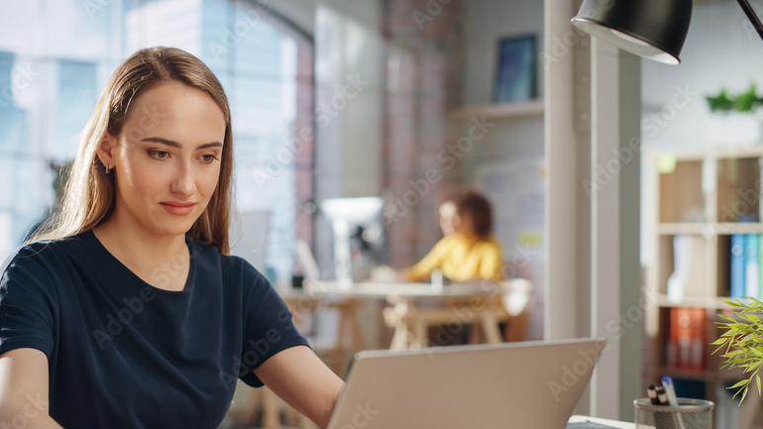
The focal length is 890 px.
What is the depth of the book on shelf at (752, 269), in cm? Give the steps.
Edge pixels: (752, 233), (753, 297)
Real size ≈ 17.1 cm
Size in the image = √((753 - 752)² + (297 - 233)²) = 64 px
Depth = focal length · real size / size in the image = 890 · 17.1 / 64 = 237.8 cm
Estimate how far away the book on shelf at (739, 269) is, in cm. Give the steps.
Edge pixels: (738, 233), (737, 298)
Real size ≈ 18.6 cm
Size in the image = √((738 - 737)² + (298 - 233)²) = 65 px
Depth = focal length · real size / size in the image = 890 · 18.6 / 65 = 254.7 cm
